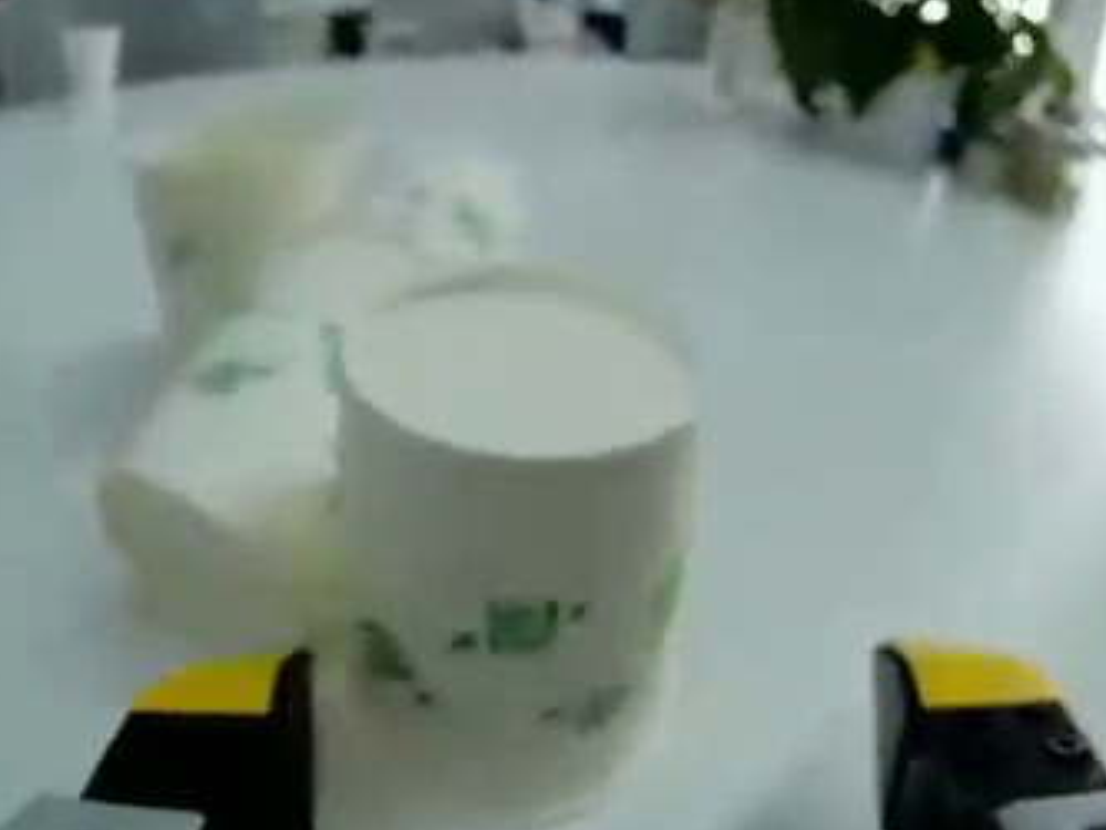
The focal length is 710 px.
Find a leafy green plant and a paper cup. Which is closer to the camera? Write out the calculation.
Leafy green plant: pixel (878, 1), depth ≈ 55.6 cm
Paper cup: pixel (516, 449), depth ≈ 8.0 cm
Comparison: 8.0 < 55.6
Answer: paper cup
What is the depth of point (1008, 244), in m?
0.500
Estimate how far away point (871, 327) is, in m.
0.320
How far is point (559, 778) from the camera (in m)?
0.109
